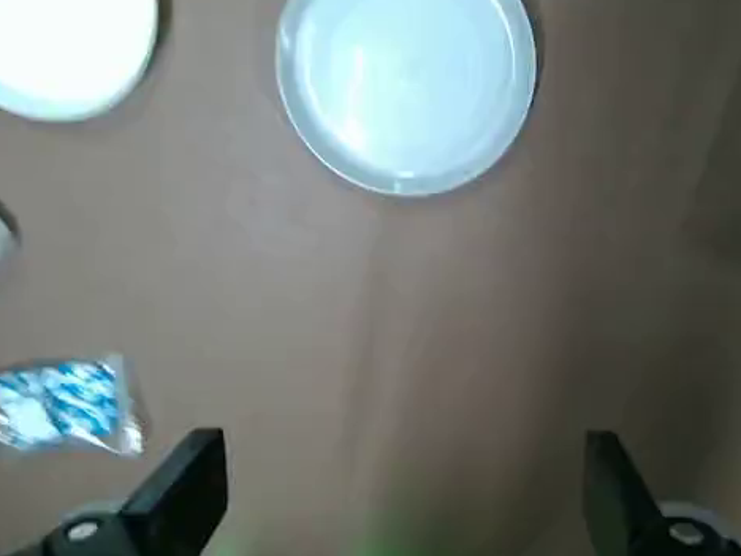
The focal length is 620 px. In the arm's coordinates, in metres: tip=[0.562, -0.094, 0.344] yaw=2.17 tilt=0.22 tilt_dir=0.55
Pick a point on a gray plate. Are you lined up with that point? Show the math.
Gray plate: pixel (407, 57)
Going straight down, the gripper lands at: (443, 155)
Offset right in the image ≈ -0.026 m
Offset up in the image ≈ 0.072 m
Image right, in the arm's axes = (cos(yaw), sin(yaw)) = (cos(2.17), sin(2.17)) = (-0.564, 0.826)
Image up, in the arm's axes = (-sin(yaw), cos(yaw)) = (-0.826, -0.564)
Move = offset right × image right + offset up × image up = -0.026 × (-0.564, 0.826) + 0.072 × (-0.826, -0.564) = (-0.045, -0.062) m
Goal = tip + move = (0.562, -0.094) + (-0.045, -0.062) = (0.517, -0.156) m
Length of the move = √((-0.045)² + (-0.062)²) = 0.077 m
Lined up (within 0.02 m)? 0.077 ≥ 0.02, so no
